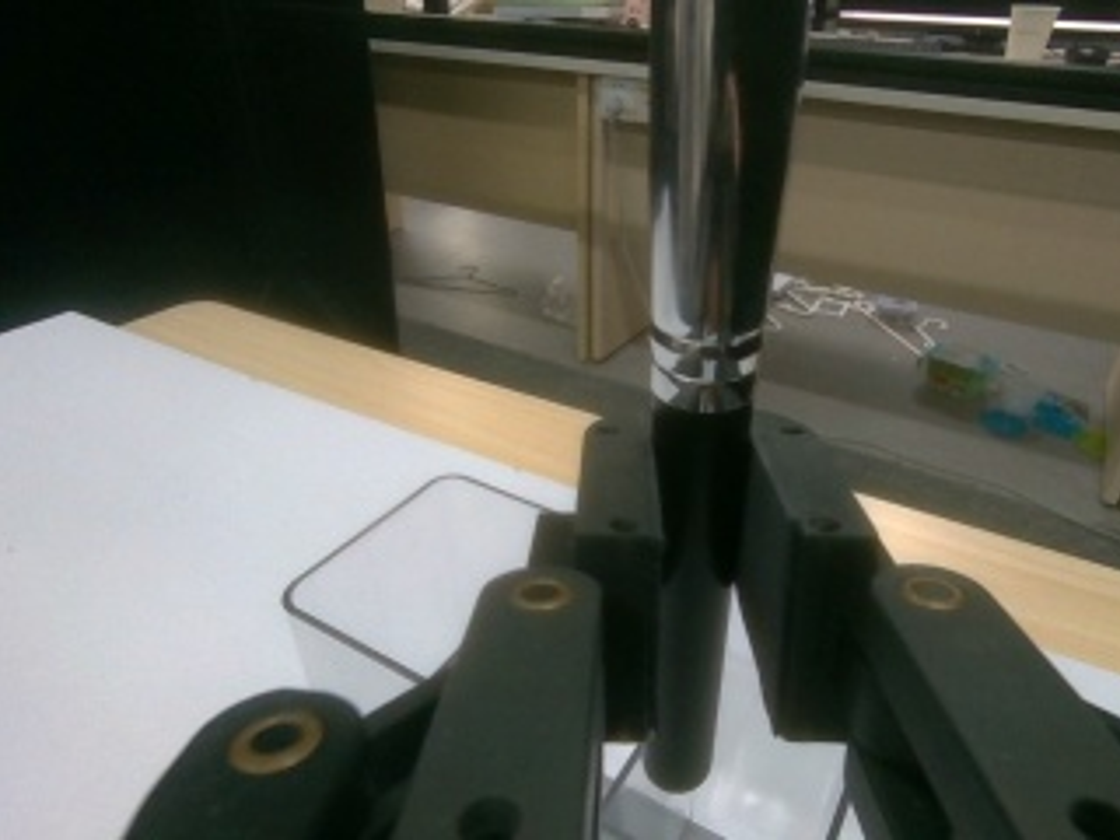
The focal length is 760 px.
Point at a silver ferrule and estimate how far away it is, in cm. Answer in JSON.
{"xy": [729, 43], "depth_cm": 6.0}
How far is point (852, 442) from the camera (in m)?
1.686
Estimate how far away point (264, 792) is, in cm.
5.0
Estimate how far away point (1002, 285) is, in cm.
137.8
